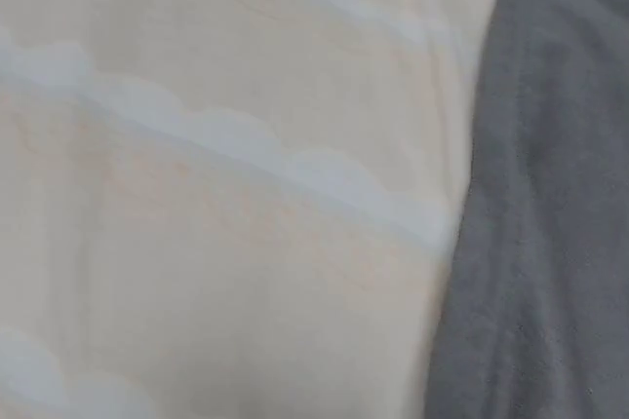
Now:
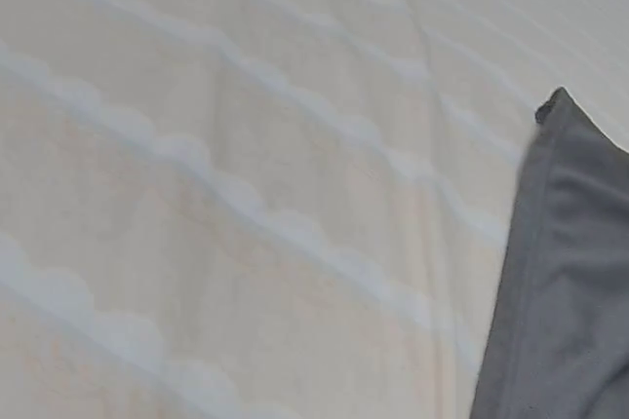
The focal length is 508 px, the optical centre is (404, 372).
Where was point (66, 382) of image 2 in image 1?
out of view
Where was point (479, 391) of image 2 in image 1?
[491, 104]
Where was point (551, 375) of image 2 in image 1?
[580, 96]
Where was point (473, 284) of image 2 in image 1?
[471, 8]
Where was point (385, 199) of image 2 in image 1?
out of view
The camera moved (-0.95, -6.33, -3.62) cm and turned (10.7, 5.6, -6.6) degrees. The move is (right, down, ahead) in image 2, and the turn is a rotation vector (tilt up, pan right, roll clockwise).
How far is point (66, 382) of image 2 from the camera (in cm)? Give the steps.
Match in image 1: out of view, so can't triangulate
Depth by eye: about 13.6 cm
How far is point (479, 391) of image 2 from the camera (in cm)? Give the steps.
Match in image 1: (491, 104)
Lens distortion: too large to triangulate
Depth by eye: about 20.8 cm
